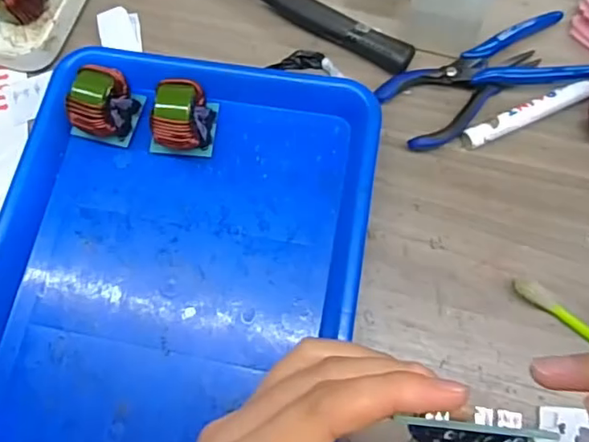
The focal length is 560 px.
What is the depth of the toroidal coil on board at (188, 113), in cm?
40.3
